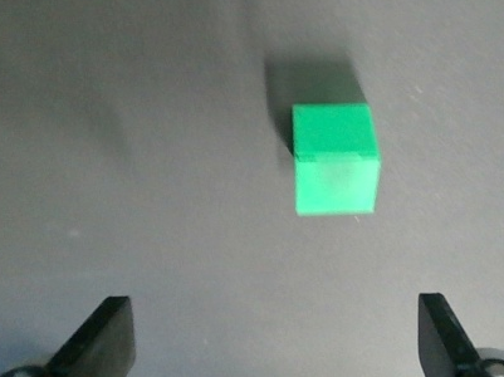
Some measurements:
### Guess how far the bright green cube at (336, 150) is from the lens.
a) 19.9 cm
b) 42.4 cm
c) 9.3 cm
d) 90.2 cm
a) 19.9 cm

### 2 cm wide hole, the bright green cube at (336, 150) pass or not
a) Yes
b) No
b) No

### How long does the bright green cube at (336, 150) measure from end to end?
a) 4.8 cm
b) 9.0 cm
a) 4.8 cm

